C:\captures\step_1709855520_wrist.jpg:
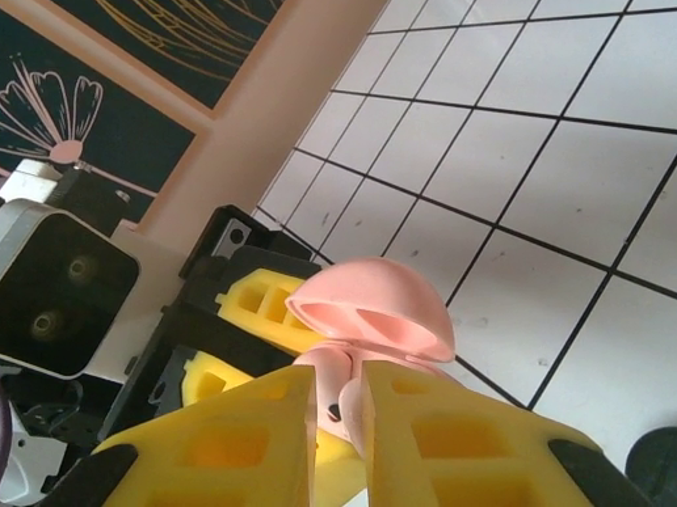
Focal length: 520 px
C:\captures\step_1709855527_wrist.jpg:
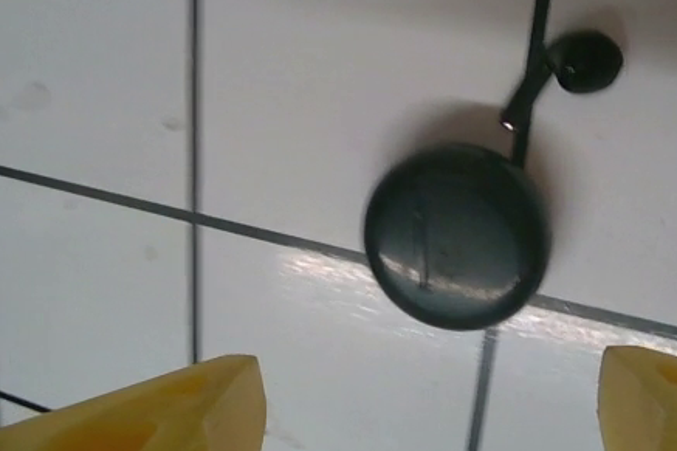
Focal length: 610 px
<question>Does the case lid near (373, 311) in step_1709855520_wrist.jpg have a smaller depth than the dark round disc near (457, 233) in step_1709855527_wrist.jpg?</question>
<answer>Yes.</answer>
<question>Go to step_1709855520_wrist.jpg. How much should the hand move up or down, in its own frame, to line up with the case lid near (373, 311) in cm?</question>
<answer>Up 0.1 cm.</answer>
